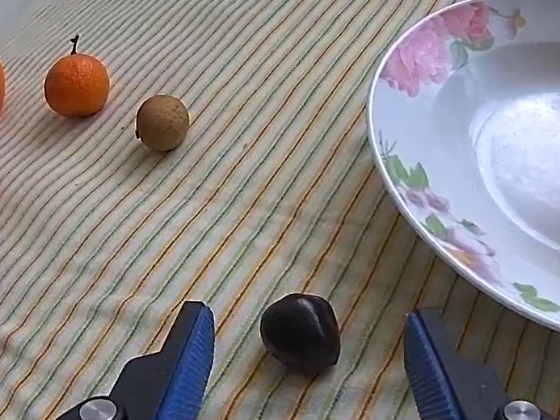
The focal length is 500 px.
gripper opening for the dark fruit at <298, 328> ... 2.2 centimetres
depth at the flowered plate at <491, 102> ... 20.1 centimetres
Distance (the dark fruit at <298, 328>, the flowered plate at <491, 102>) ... 13.0 centimetres
